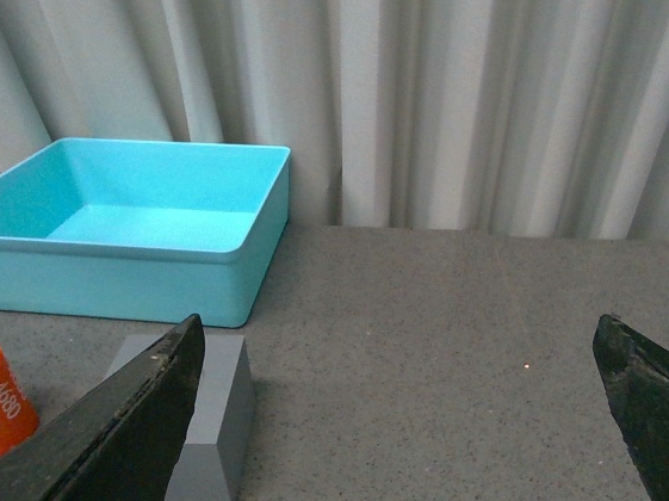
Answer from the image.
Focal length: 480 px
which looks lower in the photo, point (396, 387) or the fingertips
Point (396, 387) is lower in the photo.
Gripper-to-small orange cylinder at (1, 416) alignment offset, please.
Approximately 265 millimetres to the left and 228 millimetres down.
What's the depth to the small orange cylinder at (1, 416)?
Approximately 345 millimetres.
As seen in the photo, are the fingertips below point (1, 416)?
No.
